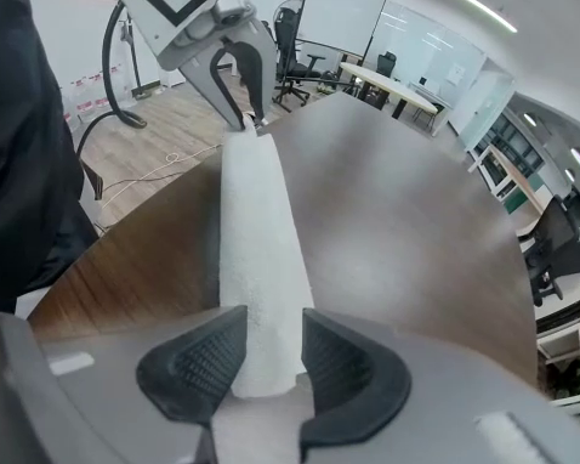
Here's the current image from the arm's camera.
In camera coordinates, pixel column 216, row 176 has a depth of eight inches.
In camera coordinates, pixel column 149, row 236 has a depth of six inches.
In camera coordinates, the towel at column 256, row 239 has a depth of five inches.
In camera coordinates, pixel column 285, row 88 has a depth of seventy-nine inches.
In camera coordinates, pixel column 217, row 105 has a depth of six inches.
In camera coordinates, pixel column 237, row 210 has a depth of six inches.
